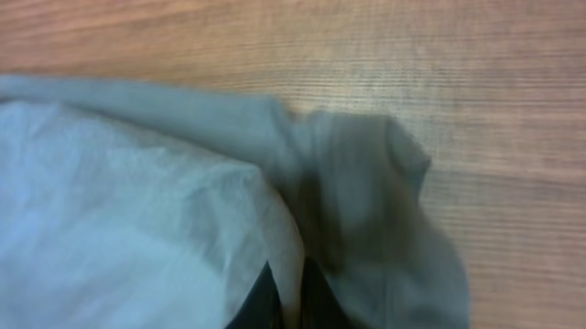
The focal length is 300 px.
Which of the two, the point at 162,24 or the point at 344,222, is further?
the point at 162,24

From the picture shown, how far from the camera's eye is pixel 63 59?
181mm

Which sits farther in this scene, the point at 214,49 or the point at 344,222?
the point at 214,49

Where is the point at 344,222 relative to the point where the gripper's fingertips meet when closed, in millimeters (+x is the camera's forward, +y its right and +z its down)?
(40, 25, -8)

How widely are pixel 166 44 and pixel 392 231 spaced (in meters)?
0.155

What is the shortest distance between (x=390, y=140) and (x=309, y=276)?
0.271ft

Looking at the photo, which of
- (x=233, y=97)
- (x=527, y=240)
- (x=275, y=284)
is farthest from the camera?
(x=233, y=97)

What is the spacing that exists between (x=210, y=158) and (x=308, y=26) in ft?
0.274

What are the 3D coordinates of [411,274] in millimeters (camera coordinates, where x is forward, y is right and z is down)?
(128, 52, 48)

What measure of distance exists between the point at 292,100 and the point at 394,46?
0.054m

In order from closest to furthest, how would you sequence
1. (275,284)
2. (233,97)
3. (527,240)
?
(275,284) < (527,240) < (233,97)

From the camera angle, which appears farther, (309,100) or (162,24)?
(162,24)

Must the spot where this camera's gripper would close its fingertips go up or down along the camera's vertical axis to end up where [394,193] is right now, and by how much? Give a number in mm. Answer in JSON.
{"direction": "up", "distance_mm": 21}

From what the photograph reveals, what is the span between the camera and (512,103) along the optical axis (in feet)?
0.418

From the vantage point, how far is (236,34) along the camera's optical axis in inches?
6.22

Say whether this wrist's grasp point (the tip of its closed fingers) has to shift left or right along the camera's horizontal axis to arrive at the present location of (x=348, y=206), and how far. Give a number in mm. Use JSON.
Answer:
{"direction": "right", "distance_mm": 27}

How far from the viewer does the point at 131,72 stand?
6.69 inches

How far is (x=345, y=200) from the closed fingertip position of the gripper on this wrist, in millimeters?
52

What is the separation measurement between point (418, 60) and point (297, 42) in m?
0.059

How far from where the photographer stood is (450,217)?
0.422ft

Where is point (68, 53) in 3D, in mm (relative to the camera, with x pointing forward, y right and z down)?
(181, -137, -68)

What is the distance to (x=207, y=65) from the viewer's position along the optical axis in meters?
0.160

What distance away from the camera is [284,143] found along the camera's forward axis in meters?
0.146

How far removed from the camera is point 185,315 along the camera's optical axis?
0.487 feet

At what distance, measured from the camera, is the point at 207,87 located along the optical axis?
159 mm

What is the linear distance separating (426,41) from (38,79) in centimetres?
22.3

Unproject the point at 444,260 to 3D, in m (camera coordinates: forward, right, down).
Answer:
(0.127, 0.066, 0.042)
